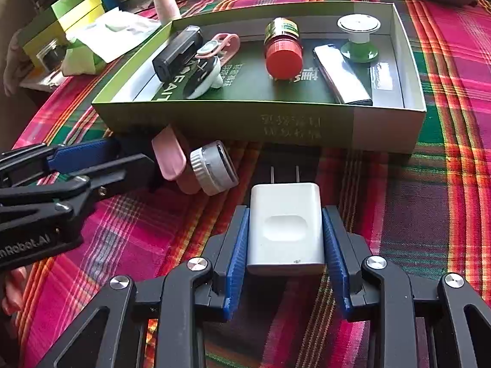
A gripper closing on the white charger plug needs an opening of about 3.1 cm.
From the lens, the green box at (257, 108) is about 13.9 cm away.
